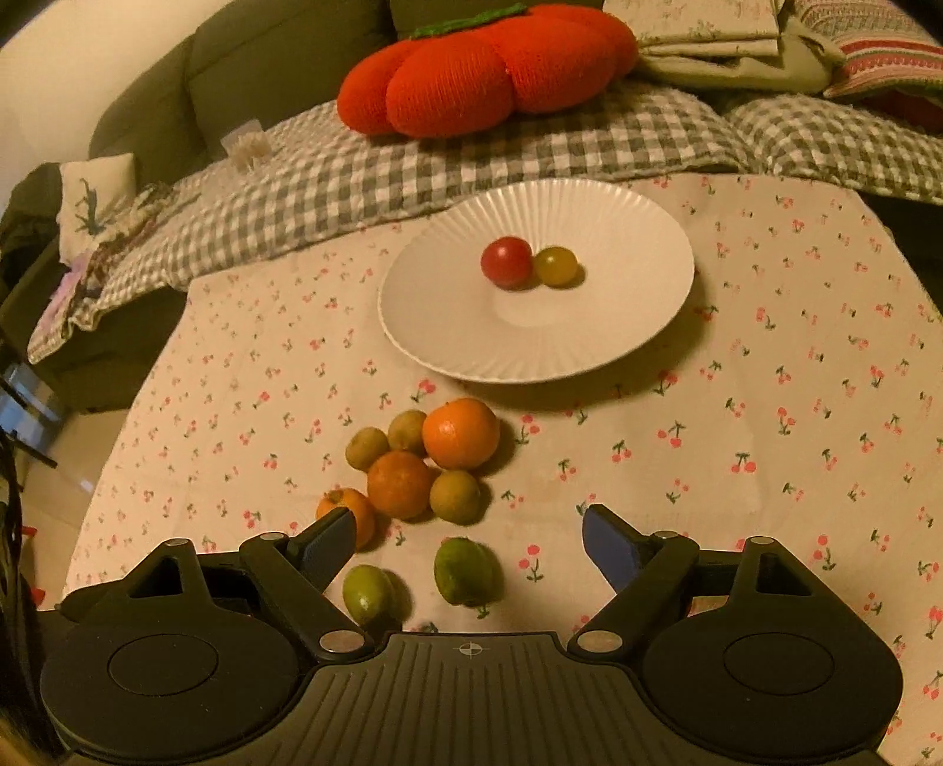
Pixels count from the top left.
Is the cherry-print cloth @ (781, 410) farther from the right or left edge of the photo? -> Left.
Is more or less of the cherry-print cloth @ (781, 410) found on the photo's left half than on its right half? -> Less.
